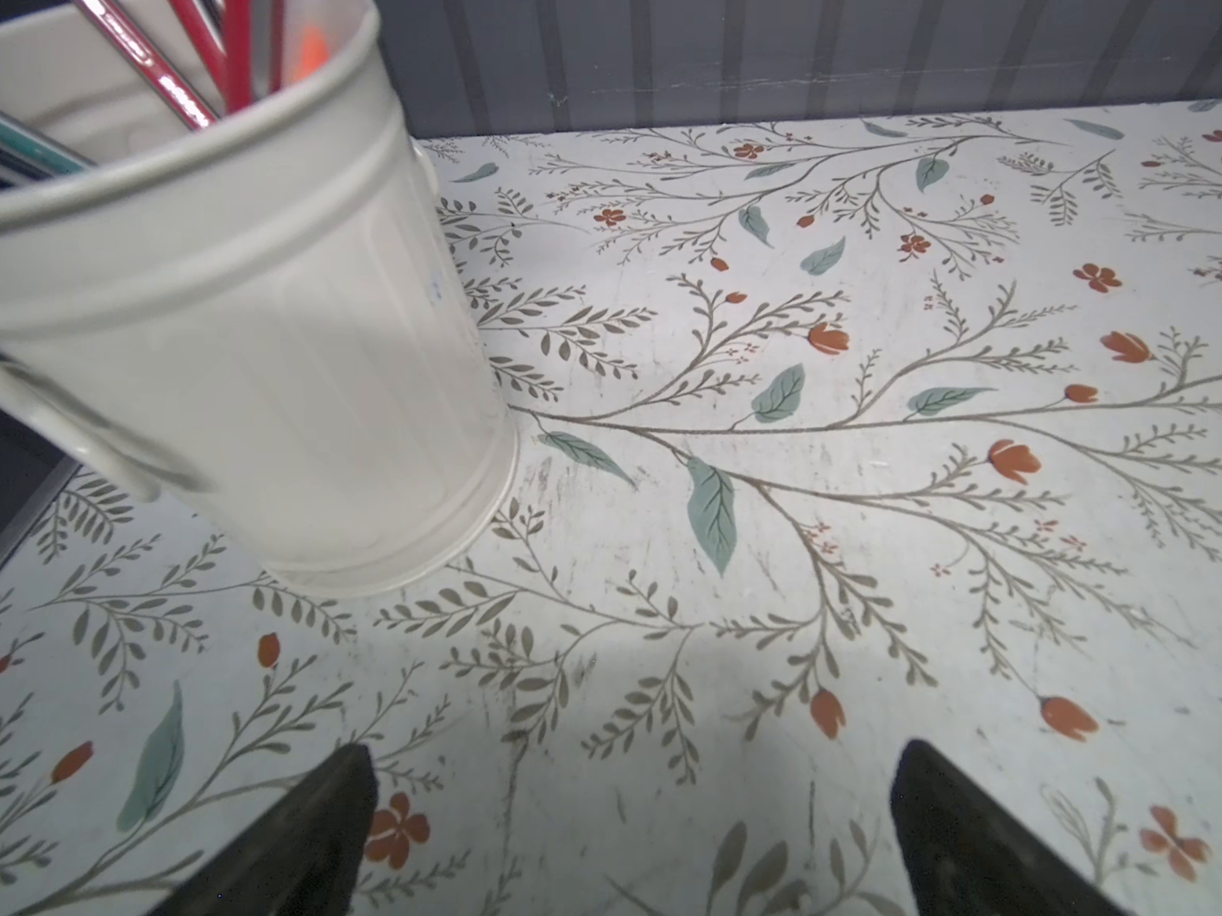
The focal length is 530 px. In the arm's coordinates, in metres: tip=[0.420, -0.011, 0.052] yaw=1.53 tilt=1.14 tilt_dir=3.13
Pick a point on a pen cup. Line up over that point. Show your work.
Pen cup: at (204, 302)
Where the gripper would land: (644, 805)
Gap right in the picture ≈ -0.065 m
Gap up in the picture ≈ 0.055 m
Picture right, in the arm's axes = (cos(yaw), sin(yaw)) = (cos(1.53), sin(1.53)) = (0.041, 0.999)
Picture up, in the arm's axes = (-sin(yaw), cos(yaw)) = (-0.999, 0.041)
Move = gap right × picture right + gap up × picture up = -0.065 × (0.041, 0.999) + 0.055 × (-0.999, 0.041) = (-0.058, -0.063) m
New position = tip + move = (0.420, -0.011) + (-0.058, -0.063) = (0.362, -0.074) m
Length of the move = √((-0.058)² + (-0.063)²) = 0.086 m
Lined up already (within 0.02 m)? 0.086 ≥ 0.02, so no
